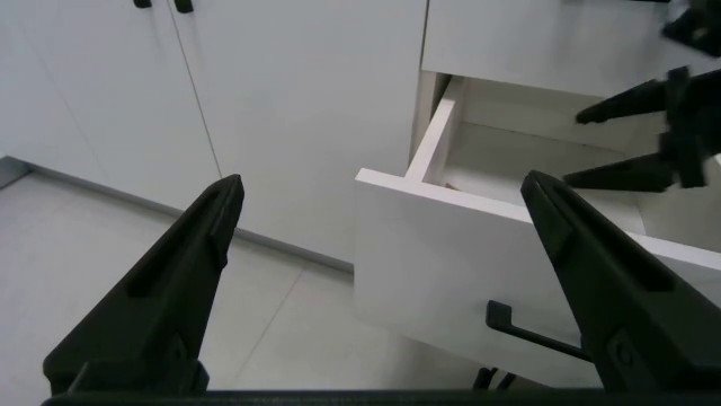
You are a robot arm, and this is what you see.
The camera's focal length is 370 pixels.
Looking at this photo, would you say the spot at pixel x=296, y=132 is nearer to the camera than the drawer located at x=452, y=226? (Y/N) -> N.
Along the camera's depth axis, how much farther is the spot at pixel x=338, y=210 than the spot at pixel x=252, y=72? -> 113 mm.
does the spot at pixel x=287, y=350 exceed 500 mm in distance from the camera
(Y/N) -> Y.
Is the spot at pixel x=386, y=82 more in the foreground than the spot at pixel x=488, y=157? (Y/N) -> Y.
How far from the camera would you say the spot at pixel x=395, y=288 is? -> 368 mm.
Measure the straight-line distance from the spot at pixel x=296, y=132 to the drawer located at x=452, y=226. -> 379 mm.
